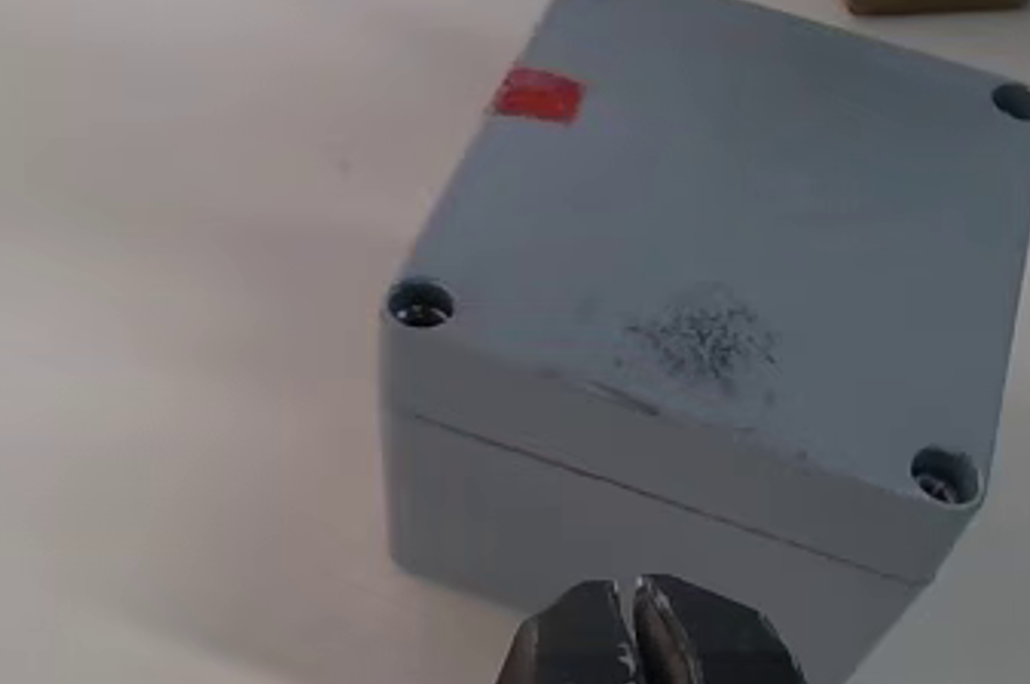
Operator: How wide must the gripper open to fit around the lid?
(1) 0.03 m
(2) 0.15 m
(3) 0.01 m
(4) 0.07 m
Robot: (4)
